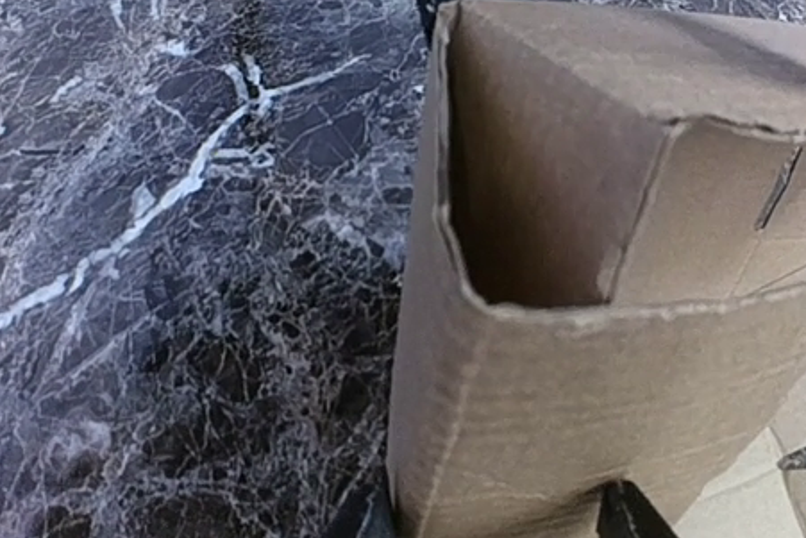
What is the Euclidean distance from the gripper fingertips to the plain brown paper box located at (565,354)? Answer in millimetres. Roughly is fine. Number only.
50

